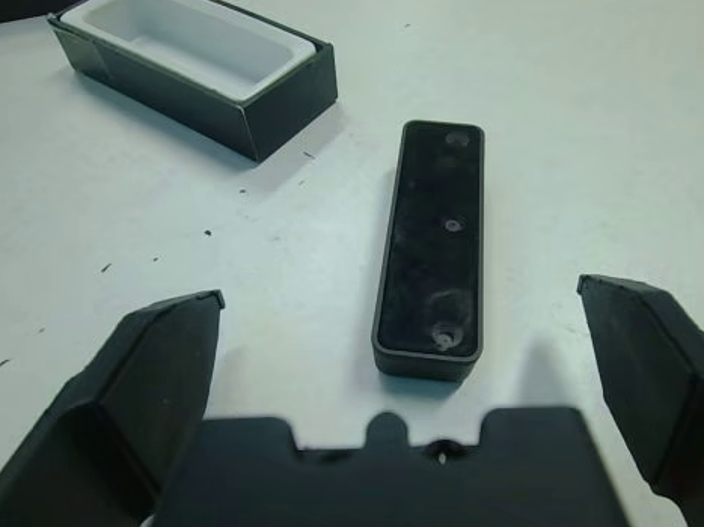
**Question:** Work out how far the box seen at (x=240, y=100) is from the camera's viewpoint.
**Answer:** 14.6 centimetres.

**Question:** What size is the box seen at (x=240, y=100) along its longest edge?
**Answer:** 11.1 centimetres.

